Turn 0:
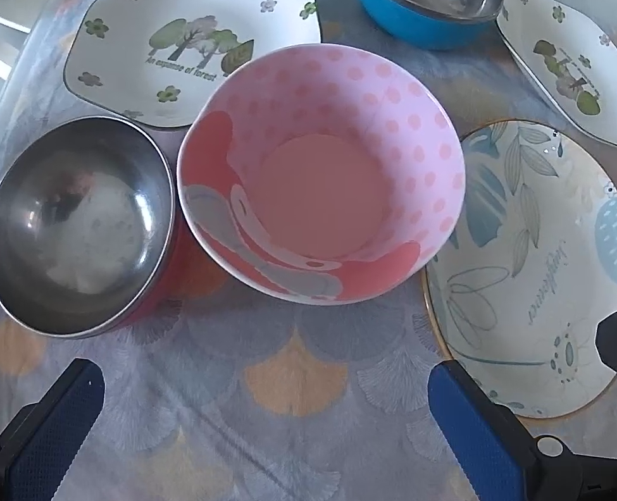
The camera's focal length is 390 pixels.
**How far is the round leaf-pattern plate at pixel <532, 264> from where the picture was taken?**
24.0 cm

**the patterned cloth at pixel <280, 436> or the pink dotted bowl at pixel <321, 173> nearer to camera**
The patterned cloth

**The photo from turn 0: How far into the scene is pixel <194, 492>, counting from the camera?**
19.0 cm

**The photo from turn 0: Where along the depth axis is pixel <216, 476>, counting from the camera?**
19.4 cm

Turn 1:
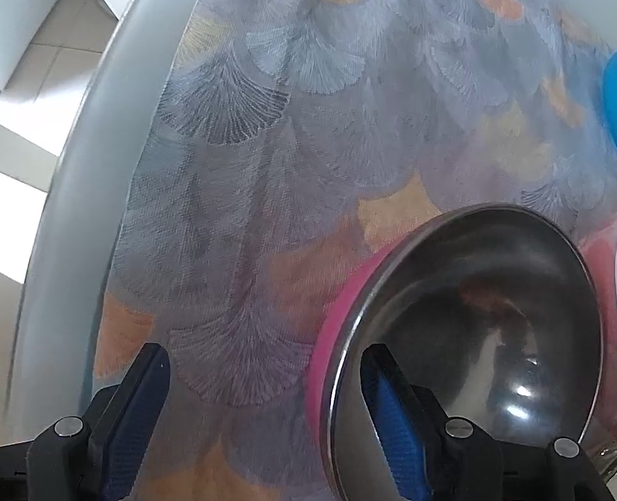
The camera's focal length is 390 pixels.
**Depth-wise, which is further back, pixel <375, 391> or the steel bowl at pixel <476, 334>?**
The steel bowl at pixel <476, 334>

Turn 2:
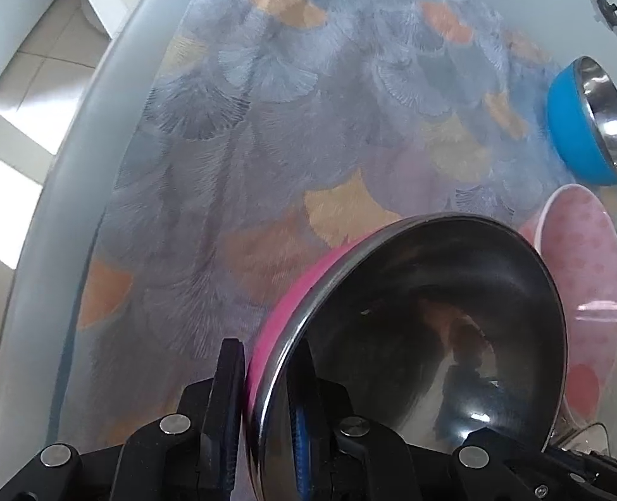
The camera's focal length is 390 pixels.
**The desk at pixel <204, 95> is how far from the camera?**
17.7 cm

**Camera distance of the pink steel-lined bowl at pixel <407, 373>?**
14.9 cm

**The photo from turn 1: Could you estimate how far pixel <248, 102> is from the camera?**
14.7 cm

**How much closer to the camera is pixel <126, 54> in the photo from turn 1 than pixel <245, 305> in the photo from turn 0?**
7.9 cm

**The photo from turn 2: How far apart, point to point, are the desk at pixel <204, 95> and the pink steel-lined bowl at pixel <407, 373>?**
15.9 cm

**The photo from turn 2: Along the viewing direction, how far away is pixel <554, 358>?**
12.1 cm

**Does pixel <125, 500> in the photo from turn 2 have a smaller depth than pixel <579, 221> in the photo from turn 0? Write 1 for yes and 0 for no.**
1

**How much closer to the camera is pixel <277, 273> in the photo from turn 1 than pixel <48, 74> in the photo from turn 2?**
62.9 cm

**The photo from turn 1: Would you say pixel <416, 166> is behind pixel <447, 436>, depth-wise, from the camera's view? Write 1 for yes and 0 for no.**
1

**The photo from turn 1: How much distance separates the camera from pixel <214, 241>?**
13.9 cm

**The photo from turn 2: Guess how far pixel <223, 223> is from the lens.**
17.3 cm

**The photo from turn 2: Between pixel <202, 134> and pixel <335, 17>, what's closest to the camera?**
Pixel <202, 134>

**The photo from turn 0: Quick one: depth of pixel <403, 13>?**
25.0 cm

